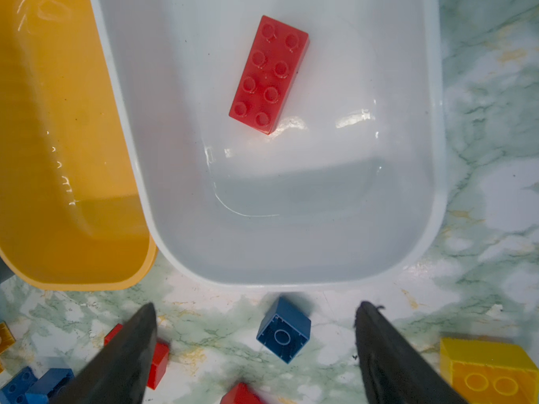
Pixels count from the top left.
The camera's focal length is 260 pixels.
<question>Moving the blue brick near (285, 326) toward the white tub near (314, 204): up or down, as seen in the picture?
[a] up [b] down</question>
<answer>[a] up</answer>
<question>For a robot that picked up the yellow brick near (490, 371), which way would it carry it to reach the blue brick near (285, 326), left or right in the frame?
[a] right [b] left</question>
<answer>[b] left</answer>
<question>For the blue brick near (285, 326) to reach the long red lego near (279, 45), which vertical direction in the image does it need to move?
[a] down [b] up</question>
<answer>[b] up</answer>
